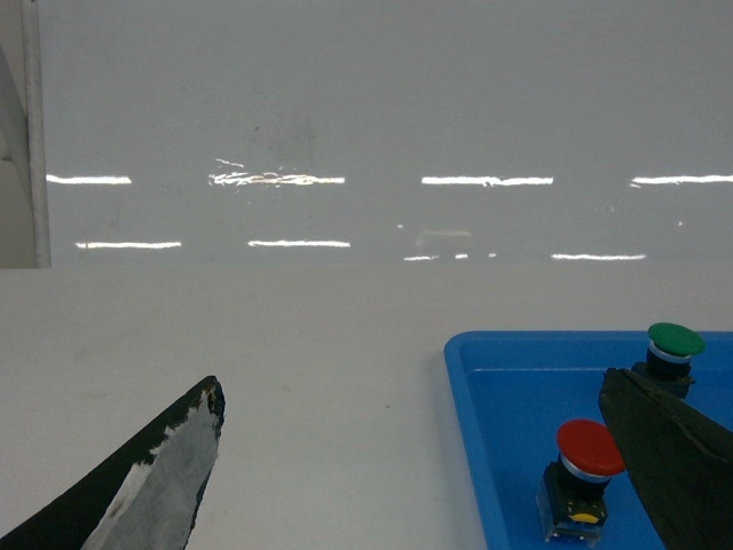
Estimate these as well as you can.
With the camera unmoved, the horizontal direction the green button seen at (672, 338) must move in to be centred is left.
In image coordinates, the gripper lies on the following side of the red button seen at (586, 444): left.
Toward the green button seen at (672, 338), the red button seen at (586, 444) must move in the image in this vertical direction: up.
